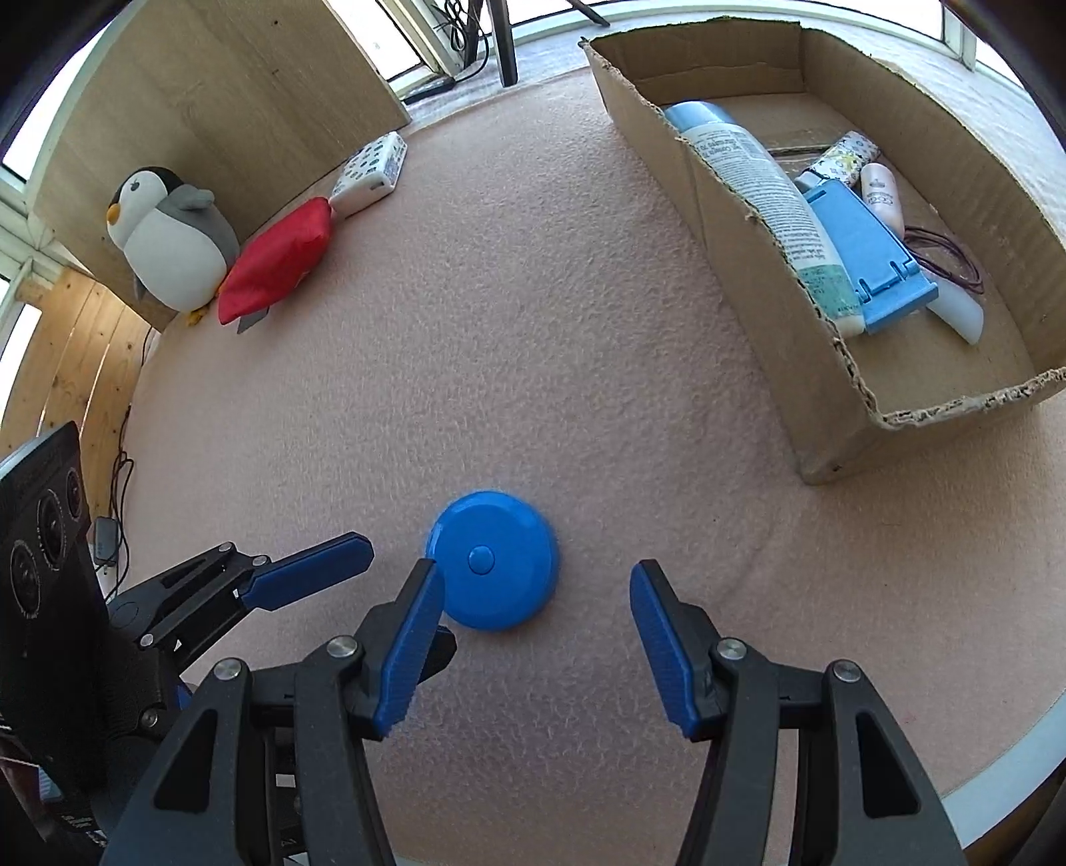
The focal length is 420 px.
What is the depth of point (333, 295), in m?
0.239
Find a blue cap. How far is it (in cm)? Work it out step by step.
Location: (494, 548)
Endpoints: (472, 493), (516, 625)
Apparent span = sqrt((516 - 472)^2 + (625 - 493)^2) = 139 px
True span: about 4.9 cm
Distance from the camera = focal length * true span / apparent span = 420 * 4.9 / 139 = 14.8 cm
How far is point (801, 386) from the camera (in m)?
0.096
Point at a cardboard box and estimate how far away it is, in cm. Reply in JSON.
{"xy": [860, 404], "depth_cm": 6.5}
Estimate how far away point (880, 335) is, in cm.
11.3
